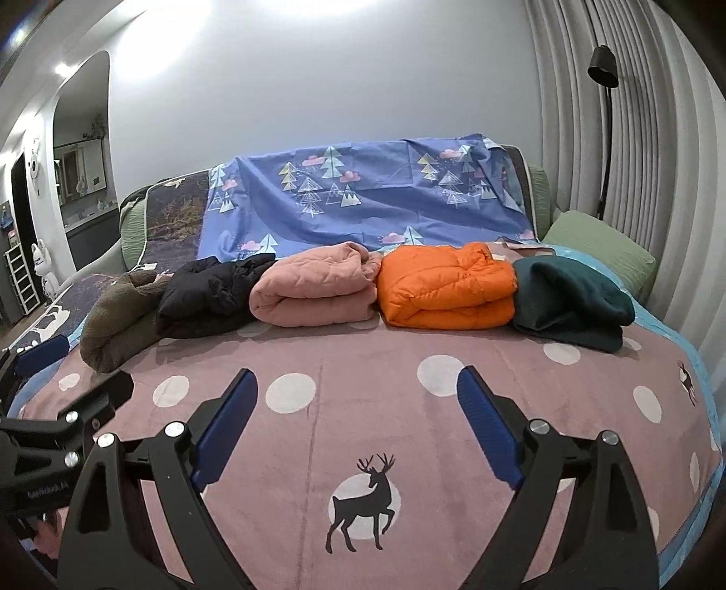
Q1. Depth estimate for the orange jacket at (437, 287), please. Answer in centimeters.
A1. Depth: 42.5 centimeters.

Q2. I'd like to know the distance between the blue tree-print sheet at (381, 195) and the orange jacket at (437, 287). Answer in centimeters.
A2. They're about 78.8 centimeters apart.

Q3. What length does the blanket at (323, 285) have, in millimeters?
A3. It measures roughly 211 millimeters.

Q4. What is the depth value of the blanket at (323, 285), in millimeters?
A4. Close to 456 millimeters.

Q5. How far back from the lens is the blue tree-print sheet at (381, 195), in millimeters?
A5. It's 1105 millimeters away.

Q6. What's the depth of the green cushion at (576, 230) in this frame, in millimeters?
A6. Somewhere near 868 millimeters.

